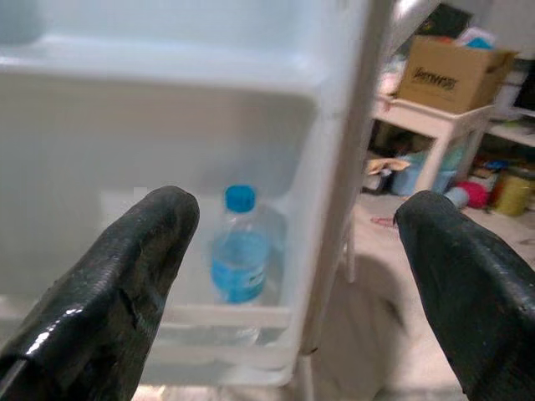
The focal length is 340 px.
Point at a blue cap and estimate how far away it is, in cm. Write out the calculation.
Location: (240, 196)
Edges: (225, 199), (255, 199)
Apparent size = 255 - 225 = 30 px
Actual size ≈ 2.7 cm
Depth = focal length · actual size / apparent size = 340 · 2.7 / 30 = 30.6 cm
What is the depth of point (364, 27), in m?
0.19
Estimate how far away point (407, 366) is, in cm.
75.5
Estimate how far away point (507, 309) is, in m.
0.06
